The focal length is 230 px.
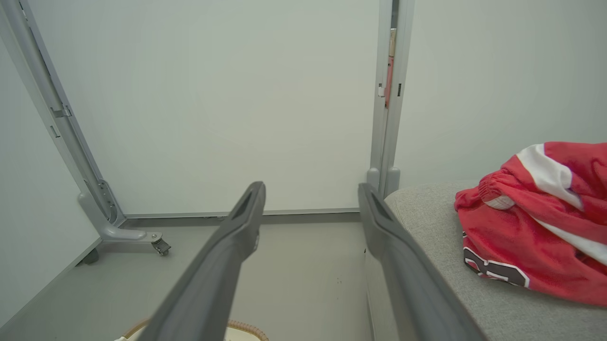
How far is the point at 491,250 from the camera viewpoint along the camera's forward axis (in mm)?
239

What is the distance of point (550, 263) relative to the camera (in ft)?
0.668

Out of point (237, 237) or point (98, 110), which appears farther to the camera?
point (98, 110)

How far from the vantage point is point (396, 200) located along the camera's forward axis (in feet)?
1.454

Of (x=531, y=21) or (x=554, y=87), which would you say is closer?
(x=531, y=21)

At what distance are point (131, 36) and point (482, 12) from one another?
35.98 inches

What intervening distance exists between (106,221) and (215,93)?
22.43 inches

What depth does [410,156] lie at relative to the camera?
73.1 centimetres

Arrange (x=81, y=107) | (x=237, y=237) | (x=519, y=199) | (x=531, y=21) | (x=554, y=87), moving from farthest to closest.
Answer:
(x=81, y=107), (x=554, y=87), (x=531, y=21), (x=519, y=199), (x=237, y=237)

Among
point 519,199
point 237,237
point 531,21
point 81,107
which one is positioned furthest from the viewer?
point 81,107

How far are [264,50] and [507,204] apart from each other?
0.611 meters

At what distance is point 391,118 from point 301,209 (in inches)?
16.80

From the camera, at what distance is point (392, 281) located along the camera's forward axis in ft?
0.230

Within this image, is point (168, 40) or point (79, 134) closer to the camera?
point (168, 40)

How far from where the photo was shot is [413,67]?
2.031 ft

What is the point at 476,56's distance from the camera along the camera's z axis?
59.8cm

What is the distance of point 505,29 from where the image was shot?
565 mm

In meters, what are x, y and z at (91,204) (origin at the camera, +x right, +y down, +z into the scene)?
(-0.671, 0.106, 0.713)

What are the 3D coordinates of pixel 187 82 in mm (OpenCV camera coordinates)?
(-334, -256, 658)

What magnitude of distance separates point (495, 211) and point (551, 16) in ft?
2.224

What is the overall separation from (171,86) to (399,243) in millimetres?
769

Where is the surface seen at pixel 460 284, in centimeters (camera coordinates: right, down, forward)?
(17.7, 12.8, 25.8)

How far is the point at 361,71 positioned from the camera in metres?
0.633
